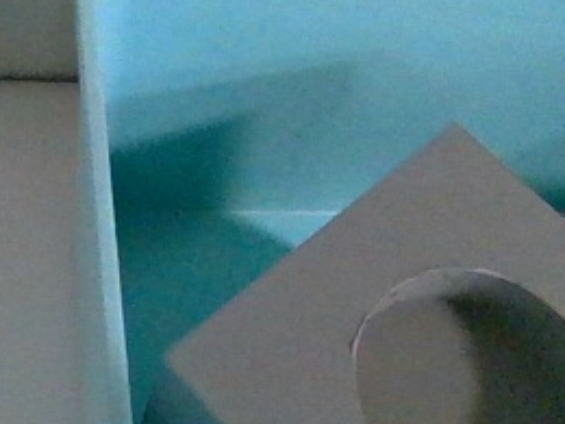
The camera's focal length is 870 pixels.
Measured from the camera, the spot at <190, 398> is 7 inches away.
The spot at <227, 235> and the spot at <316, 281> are 4 inches apart.
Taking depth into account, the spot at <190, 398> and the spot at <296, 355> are 1 inch apart.
